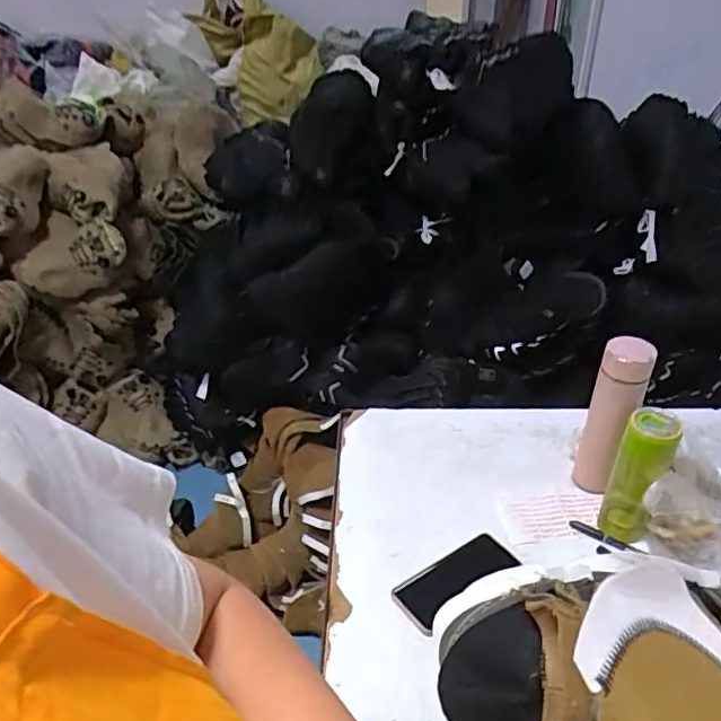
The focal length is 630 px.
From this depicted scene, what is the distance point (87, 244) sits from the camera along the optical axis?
2.068m

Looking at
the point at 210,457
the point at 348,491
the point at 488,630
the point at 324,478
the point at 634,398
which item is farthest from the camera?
the point at 210,457

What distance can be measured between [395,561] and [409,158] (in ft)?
5.004

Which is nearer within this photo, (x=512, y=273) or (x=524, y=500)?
(x=524, y=500)

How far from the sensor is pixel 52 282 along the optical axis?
209.0 centimetres

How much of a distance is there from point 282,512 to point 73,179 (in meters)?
1.162

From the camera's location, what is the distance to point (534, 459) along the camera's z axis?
3.189 feet

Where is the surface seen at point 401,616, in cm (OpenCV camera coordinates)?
(4.9, 31.1, 72.7)

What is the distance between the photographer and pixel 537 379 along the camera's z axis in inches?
71.85

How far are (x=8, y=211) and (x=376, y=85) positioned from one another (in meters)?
1.110

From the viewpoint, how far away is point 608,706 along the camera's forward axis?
0.219 meters

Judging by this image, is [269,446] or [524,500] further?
[269,446]

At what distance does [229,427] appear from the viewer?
207.6 cm

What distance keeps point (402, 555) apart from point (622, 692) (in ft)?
1.935

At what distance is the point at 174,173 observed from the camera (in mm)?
2297

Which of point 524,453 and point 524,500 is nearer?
point 524,500

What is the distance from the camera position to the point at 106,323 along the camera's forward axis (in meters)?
2.118

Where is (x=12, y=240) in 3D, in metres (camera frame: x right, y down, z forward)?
(-1.010, -0.330, 2.055)

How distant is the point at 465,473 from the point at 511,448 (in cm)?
10.7

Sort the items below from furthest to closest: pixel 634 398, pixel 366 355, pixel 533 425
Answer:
pixel 366 355 → pixel 533 425 → pixel 634 398

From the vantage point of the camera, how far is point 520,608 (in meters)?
0.594

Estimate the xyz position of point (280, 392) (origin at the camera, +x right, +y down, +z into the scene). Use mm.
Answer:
(-237, 108, 1967)

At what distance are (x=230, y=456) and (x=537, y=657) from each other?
1692mm
